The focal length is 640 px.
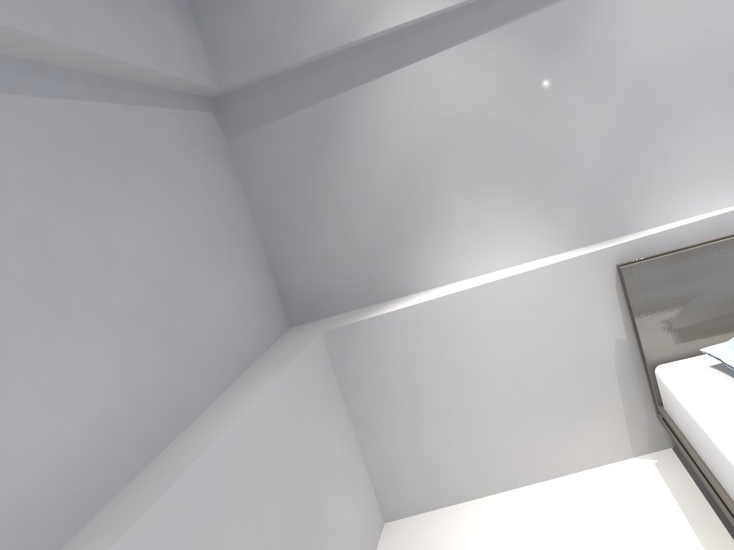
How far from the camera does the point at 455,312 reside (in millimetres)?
2624

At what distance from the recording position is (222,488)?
1671mm

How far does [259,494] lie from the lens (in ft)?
6.03

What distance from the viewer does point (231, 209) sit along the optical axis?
2691 mm

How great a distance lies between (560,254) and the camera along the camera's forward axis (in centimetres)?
270

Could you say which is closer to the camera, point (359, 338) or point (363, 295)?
point (359, 338)

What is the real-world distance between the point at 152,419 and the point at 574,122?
197cm

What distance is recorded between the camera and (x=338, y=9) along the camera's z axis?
2.59 meters

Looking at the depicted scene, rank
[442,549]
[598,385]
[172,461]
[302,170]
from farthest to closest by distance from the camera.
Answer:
[302,170] → [598,385] → [442,549] → [172,461]

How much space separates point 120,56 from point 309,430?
1383mm

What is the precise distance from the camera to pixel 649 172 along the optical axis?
2.60m

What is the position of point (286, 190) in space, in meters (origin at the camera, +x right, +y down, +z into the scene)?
(-0.36, -0.38, 2.86)

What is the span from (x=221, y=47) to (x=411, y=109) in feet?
2.77

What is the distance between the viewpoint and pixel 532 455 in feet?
8.87

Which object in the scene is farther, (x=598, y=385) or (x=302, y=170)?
(x=302, y=170)

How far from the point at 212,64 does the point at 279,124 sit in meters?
0.37

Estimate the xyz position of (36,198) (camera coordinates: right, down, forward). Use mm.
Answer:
(-802, -187, 1542)

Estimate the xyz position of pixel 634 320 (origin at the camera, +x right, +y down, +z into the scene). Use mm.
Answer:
(1057, 180, 2517)

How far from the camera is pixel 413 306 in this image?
8.63ft

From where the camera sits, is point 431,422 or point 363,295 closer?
point 431,422

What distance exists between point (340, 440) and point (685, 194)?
1725mm

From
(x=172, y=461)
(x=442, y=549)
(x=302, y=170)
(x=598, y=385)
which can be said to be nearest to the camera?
(x=172, y=461)

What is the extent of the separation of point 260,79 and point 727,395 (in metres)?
2.18
